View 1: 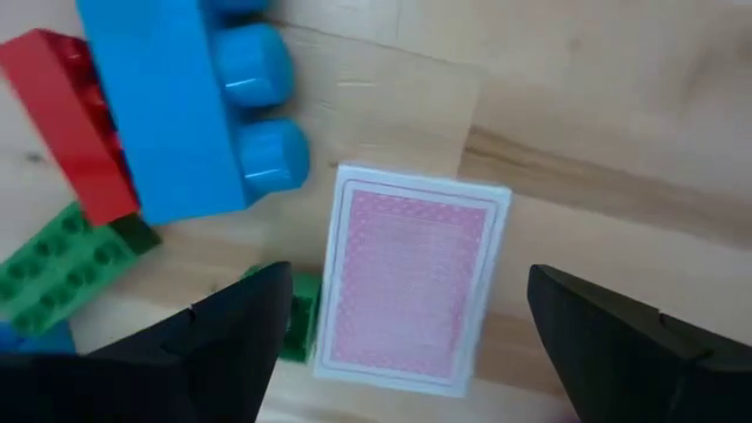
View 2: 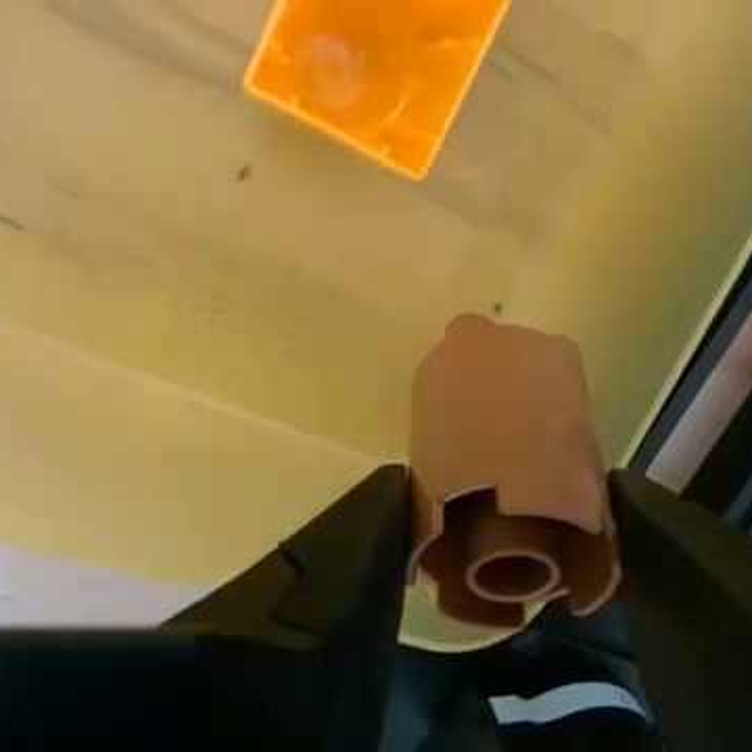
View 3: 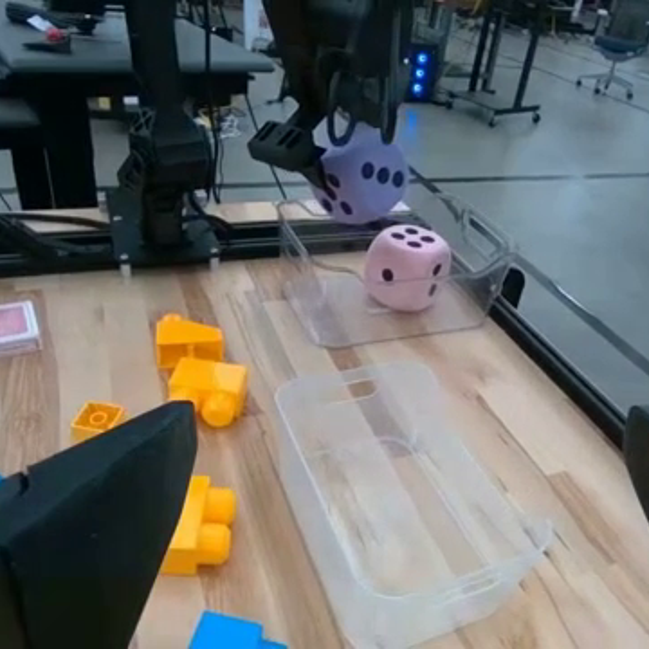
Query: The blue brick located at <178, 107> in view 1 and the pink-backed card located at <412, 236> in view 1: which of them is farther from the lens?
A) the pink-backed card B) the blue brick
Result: A) the pink-backed card
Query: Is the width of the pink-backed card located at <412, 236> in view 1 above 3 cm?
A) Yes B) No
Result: A) Yes
